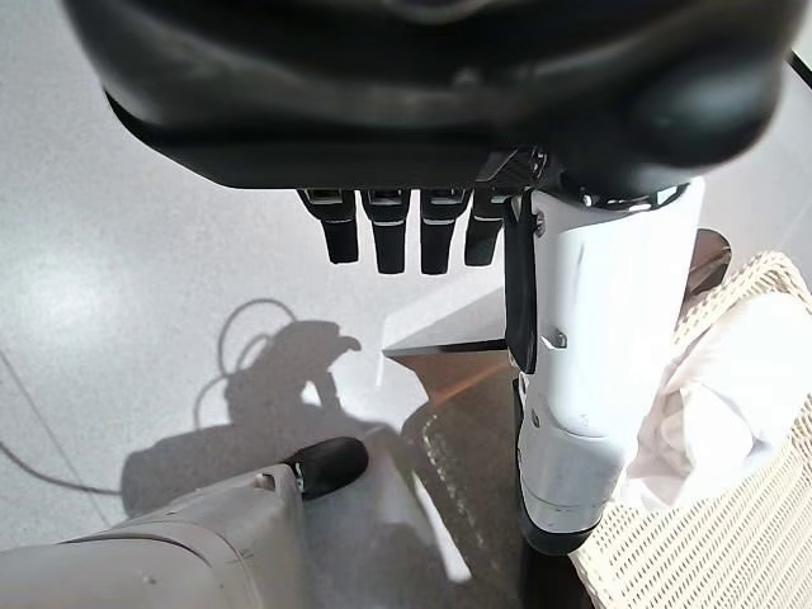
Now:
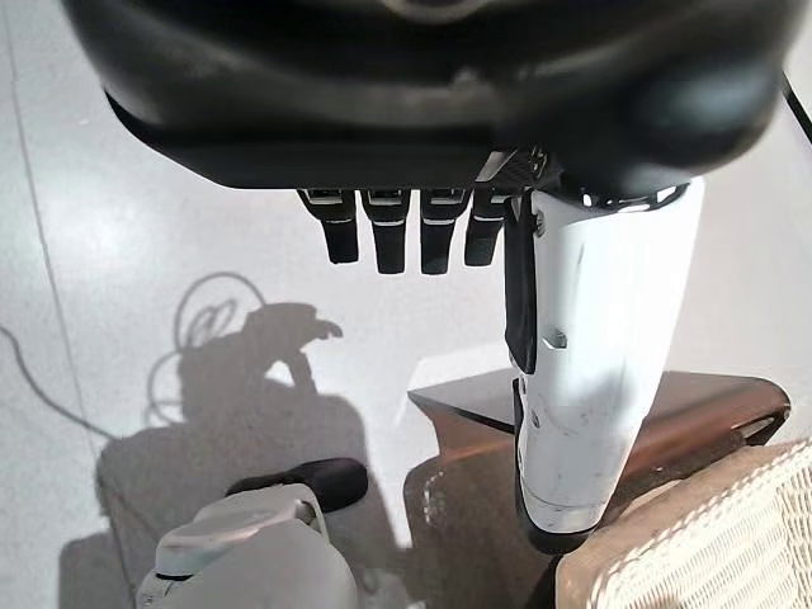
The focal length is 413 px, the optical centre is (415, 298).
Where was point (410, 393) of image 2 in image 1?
[385, 351]
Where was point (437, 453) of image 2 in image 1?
[426, 400]
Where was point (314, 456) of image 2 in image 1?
[307, 439]
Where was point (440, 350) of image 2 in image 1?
[403, 303]
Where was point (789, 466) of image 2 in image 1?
[723, 299]
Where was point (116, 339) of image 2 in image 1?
[76, 381]
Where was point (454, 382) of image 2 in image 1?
[425, 329]
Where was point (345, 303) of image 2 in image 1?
[295, 285]
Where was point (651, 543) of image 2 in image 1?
hidden
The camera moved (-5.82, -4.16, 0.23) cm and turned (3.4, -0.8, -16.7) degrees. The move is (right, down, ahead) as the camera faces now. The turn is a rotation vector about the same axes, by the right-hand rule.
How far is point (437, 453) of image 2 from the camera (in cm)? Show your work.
In image 1: (426, 400)
Lens distortion: small
With the camera's turn undone = (426, 400) rotated by (-3.4, 0.8, 16.7) degrees = (398, 426)
Shift in x = 398 - 437 = -39 px
Pixels from centre = 398 - 415 = -17 px
Depth = (focal length * move right - pixels from centre * move ahead) / shift = (413 * (-5.82) - (-17) * 0.23) / (-39) = (-2403.66 - (-3.91)) / (-39) = -2399.75 / (-39) = 61.5 cm
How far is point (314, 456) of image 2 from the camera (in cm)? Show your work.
In image 1: (307, 439)
Lens distortion: small
With the camera's turn undone = (307, 439) rotated by (-3.4, 0.8, 16.7) degrees = (271, 429)
Shift in x = 271 - 314 = -43 px
Pixels from centre = 271 - 415 = -144 px
Depth = (focal length * move right - pixels from centre * move ahead) / shift = (413 * (-5.82) - (-144) * 0.23) / (-43) = (-2403.66 - (-33.12)) / (-43) = -2370.54 / (-43) = 55.1 cm
